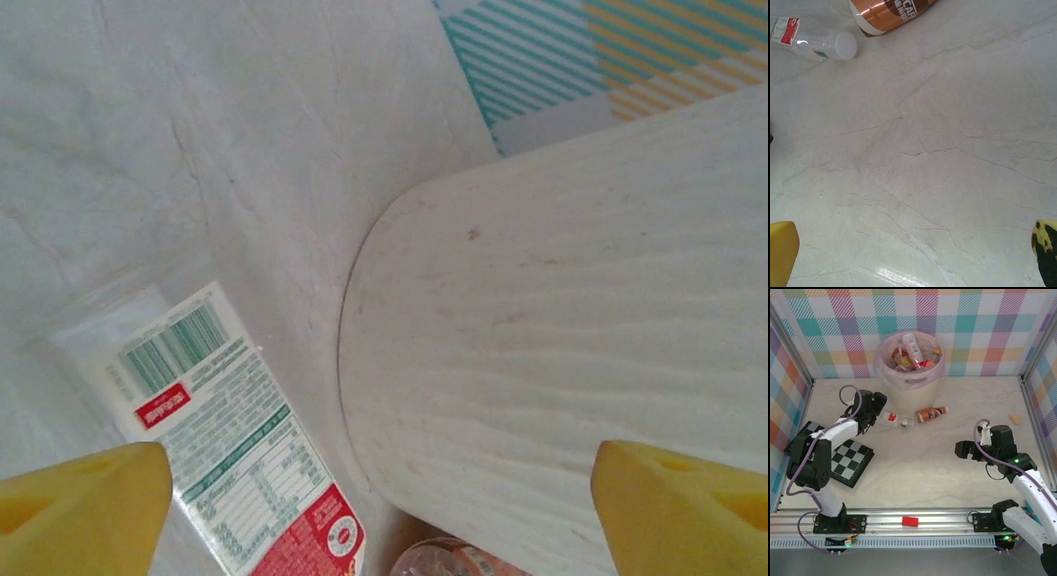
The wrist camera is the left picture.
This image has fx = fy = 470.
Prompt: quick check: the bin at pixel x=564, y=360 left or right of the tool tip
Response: right

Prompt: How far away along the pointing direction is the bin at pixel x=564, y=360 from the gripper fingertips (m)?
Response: 0.060

